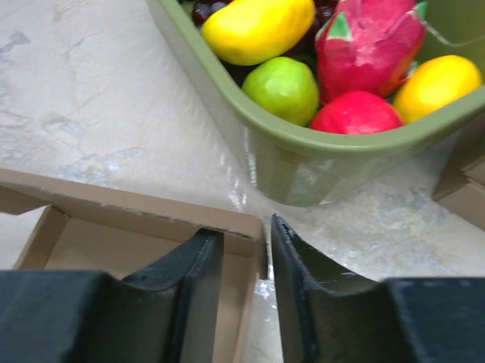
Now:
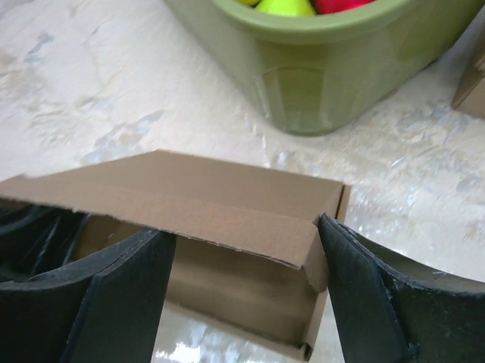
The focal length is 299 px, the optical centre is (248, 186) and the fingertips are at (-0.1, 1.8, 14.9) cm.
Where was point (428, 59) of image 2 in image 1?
[415, 152]
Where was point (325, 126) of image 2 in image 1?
[309, 201]
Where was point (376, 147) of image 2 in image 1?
[356, 227]
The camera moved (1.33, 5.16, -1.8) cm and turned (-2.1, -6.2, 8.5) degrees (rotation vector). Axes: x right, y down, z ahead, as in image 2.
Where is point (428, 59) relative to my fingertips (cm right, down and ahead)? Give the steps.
In image 1: (415, 152)
Lens distortion: small
Corrected for the turn = (415, 152) rotated by (2.1, 6.2, -8.5) degrees = (453, 109)
Parallax in y = 109 - 59 = 50 px
Pixels from centre = 109 - 186 = -77 px
Depth = (focal length * move down - pixels from centre * move ahead) / parallax = (299 * 5.16 - (-77) * (-1.8)) / 50 = (1542.84 - 138.6) / 50 = 1404.24 / 50 = 28.1 cm
Right of the camera: about 17.2 cm
Down from the camera: about -12.1 cm
Offset = (right, down, depth) - fingertips = (17.2, -12.1, 28.1) - (-0.1, 1.8, 14.9) = (17.3, -13.9, 13.2) cm
Would closing now pinch that exact spot? no
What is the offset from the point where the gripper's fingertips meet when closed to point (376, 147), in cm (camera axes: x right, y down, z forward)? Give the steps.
In image 1: (356, 227)
Lens distortion: small
Corrected for the turn = (356, 227) rotated by (2.1, 6.2, -8.5) degrees = (398, 198)
Parallax in y = 198 - 147 = 51 px
Pixels from centre = 198 - 186 = 12 px
Depth = (focal length * move down - pixels from centre * move ahead) / parallax = (299 * 5.16 - 12 * (-1.8)) / 51 = (1542.84 - (-21.6)) / 51 = 1564.44 / 51 = 30.7 cm
Right of the camera = (x - centre x) * depth / focal length = (376 - 248) * 30.7 / 299 = 13.1 cm
Down from the camera = (y - centre y) * depth / focal length = (147 - 186) * 30.7 / 299 = -4.0 cm
Offset = (right, down, depth) - fingertips = (13.1, -4.0, 30.7) - (-0.1, 1.8, 14.9) = (13.2, -5.8, 15.8) cm
Would closing now pinch that exact spot? no
